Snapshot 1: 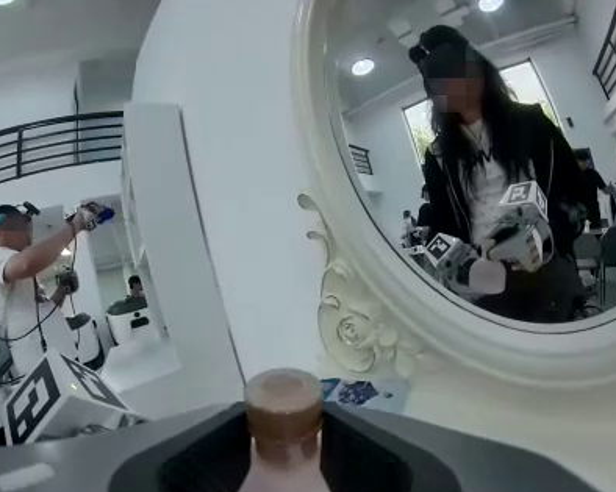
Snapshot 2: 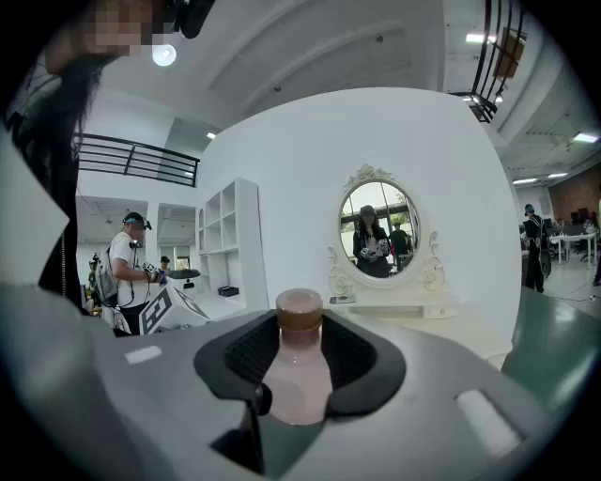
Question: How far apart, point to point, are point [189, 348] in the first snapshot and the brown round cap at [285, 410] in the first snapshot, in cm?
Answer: 92.1cm

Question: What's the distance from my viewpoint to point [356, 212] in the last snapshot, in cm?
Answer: 81.7cm

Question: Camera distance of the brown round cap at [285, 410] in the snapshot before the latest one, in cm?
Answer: 8.0cm

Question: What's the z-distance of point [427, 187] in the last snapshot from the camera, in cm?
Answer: 57.0cm

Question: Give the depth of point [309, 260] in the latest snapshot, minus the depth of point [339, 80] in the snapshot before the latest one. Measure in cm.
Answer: 67.9cm

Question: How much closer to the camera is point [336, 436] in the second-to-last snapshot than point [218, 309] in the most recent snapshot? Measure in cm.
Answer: 94.7cm

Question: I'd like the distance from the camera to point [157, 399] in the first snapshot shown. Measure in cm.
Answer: 69.0cm

